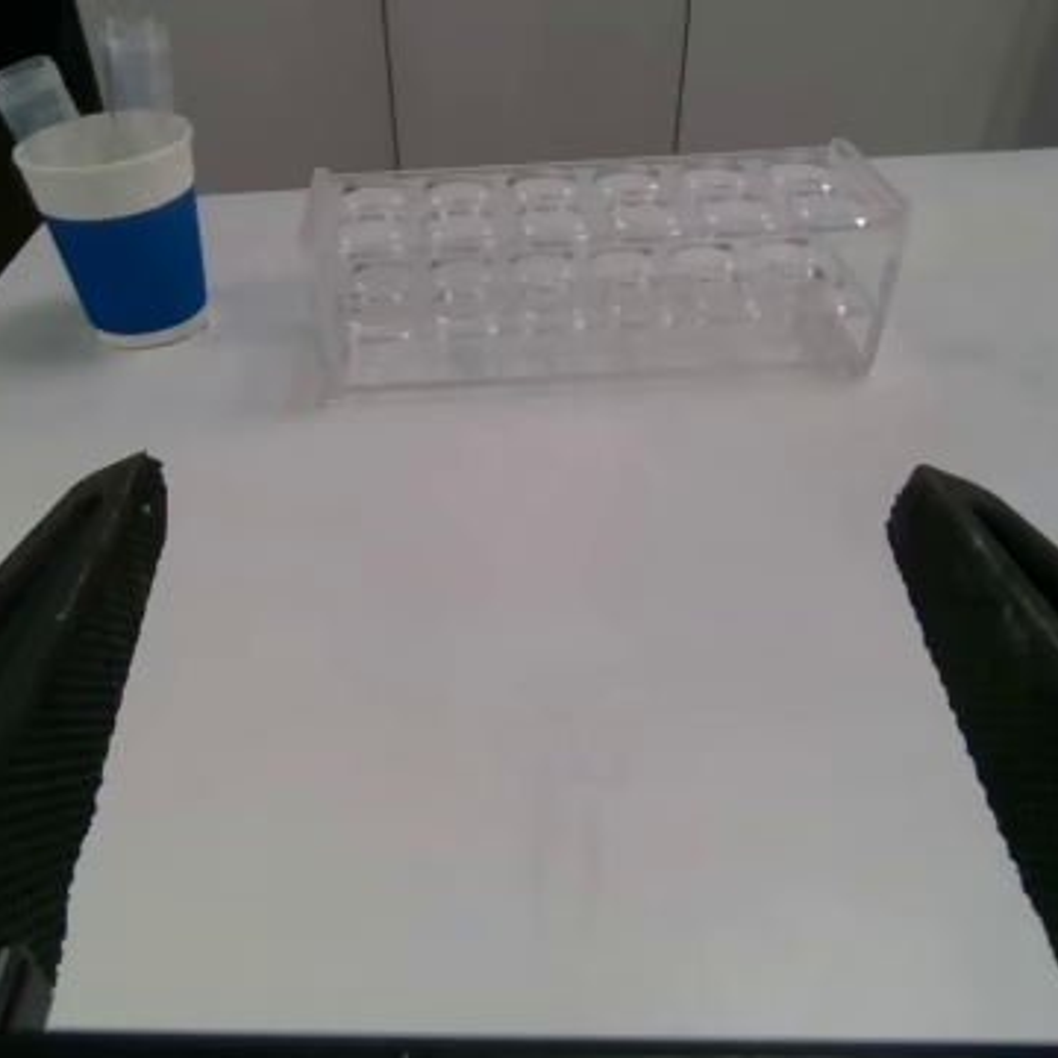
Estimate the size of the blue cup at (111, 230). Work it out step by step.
Actual size ≈ 10.5 cm
Endpoints: (99, 115), (123, 346)
Size in pixels = sqrt((123 - 99)^2 + (346 - 115)^2) = 232 px
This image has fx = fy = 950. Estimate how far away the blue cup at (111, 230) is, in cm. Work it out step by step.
Distance from the camera = focal length * actual size / size in pixels = 950 * 10.5 / 232 = 43.0 cm
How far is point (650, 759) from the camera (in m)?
0.268
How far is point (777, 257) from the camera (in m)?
0.383
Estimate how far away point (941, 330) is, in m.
0.428
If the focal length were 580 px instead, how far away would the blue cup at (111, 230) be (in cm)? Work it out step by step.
Distance from the camera = focal length * actual size / size in pixels = 580 * 10.5 / 232 = 26.2 cm
